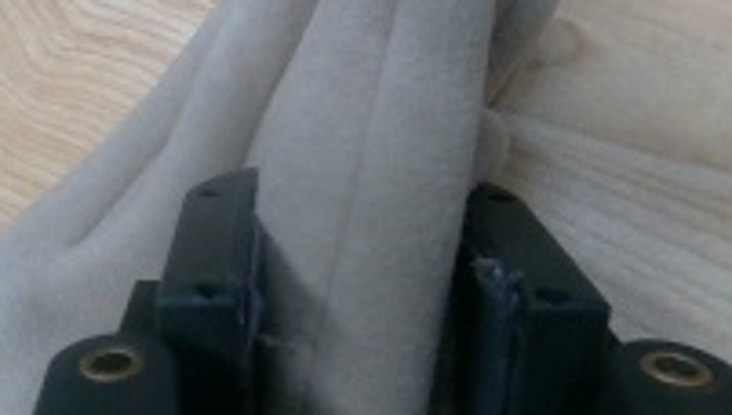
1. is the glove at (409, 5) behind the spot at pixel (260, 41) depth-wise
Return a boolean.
False
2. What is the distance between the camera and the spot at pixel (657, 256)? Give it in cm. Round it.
13 centimetres.
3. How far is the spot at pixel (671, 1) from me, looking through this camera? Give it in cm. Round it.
15 centimetres.
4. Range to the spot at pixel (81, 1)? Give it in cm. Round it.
16 centimetres.
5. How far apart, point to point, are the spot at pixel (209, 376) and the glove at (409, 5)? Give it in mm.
42 millimetres.
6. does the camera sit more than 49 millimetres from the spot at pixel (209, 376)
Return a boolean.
True
